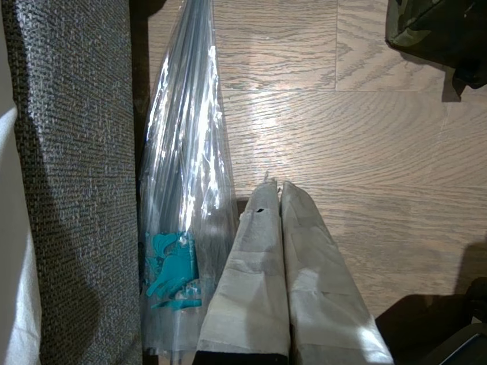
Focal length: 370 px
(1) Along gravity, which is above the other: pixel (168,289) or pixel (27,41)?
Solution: pixel (27,41)
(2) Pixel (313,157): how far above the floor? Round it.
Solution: 0 cm
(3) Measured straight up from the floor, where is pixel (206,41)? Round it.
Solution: 2 cm
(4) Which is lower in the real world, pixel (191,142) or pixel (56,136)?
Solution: pixel (191,142)
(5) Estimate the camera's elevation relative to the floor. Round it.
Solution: 54 cm
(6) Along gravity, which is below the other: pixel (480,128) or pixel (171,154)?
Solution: pixel (480,128)
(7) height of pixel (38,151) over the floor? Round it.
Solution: 30 cm
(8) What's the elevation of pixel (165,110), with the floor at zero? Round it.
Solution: 4 cm
